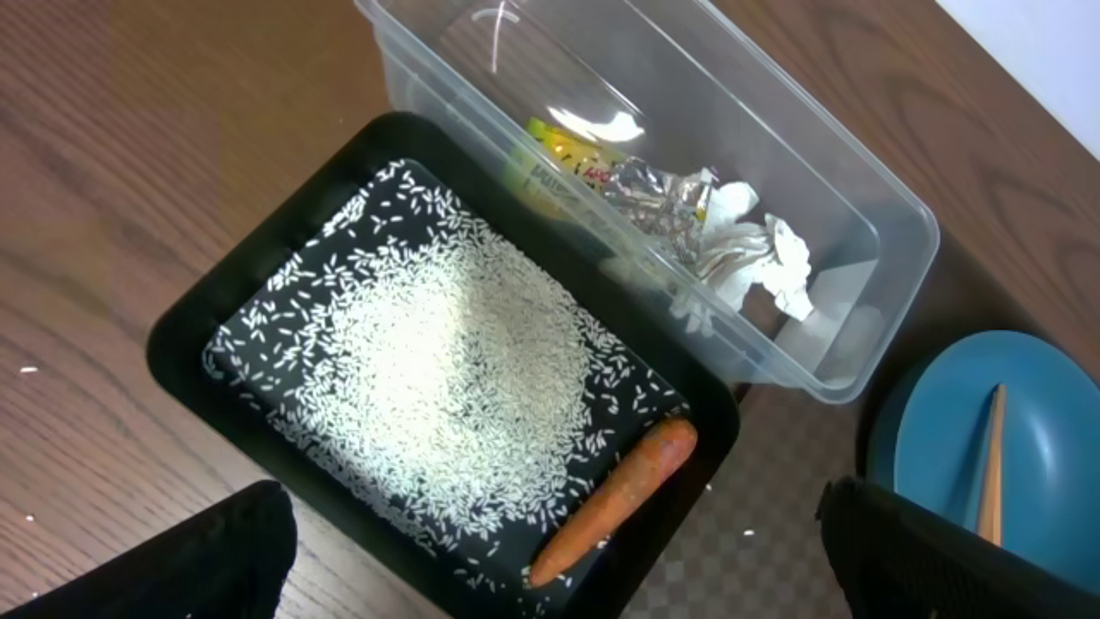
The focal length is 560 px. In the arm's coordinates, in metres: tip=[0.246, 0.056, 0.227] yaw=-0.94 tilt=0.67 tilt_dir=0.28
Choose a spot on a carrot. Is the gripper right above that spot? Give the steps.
Carrot: pixel (617, 501)
Where the gripper would land: (441, 435)
Gap right in the image ~ 0.099 m
Gap up in the image ~ -0.036 m
Image right, in the arm's axes = (cos(yaw), sin(yaw)) = (cos(-0.94), sin(-0.94)) = (0.590, -0.808)
Image up, in the arm's axes = (-sin(yaw), cos(yaw)) = (0.808, 0.590)
Move = gap right * image right + gap up * image up = 0.099 * (0.590, -0.808) + (-0.036) * (0.808, 0.590) = (0.029, -0.101) m
New position = tip + move = (0.246, 0.056) + (0.029, -0.101) = (0.275, -0.045) m
Length of the move = sqrt(0.029**2 + (-0.101)**2) = 0.105 m
Lined up (within 0.02 m)? 0.105 >= 0.02, so no
